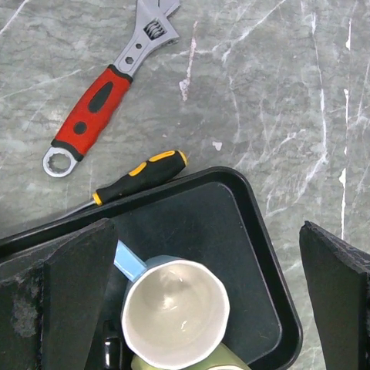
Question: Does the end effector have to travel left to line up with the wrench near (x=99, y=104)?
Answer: yes

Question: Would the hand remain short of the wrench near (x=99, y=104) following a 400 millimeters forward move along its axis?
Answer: no

